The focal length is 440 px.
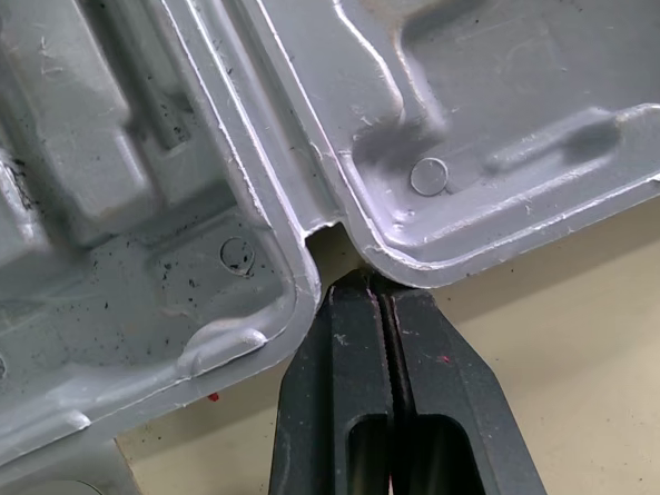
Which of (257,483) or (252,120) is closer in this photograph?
(252,120)

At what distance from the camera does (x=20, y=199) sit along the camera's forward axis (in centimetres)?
9.3

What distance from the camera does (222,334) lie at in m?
0.081

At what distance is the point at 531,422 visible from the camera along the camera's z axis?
0.095 meters

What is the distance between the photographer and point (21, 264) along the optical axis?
97 mm

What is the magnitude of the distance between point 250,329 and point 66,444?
5.0 cm

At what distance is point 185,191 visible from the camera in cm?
9.2

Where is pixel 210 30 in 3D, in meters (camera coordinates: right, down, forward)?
(-0.022, -0.041, 0.081)

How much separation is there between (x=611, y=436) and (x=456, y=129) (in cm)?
7.5

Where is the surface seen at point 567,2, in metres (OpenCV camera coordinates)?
(0.049, -0.051, 0.089)

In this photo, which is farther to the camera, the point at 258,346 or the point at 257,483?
the point at 257,483

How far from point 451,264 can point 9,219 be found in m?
0.091

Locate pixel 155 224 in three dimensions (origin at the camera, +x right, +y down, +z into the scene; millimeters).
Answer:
(-38, -5, 95)

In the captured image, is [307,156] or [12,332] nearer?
[307,156]

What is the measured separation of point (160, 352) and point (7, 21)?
7.7cm

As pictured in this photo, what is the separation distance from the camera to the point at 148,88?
0.296 feet

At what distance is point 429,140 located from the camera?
3.56 inches

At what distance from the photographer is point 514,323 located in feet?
0.311

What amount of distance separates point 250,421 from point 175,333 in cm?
2.7

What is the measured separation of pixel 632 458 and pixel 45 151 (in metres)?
0.142

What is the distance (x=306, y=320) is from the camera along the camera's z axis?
0.261 ft
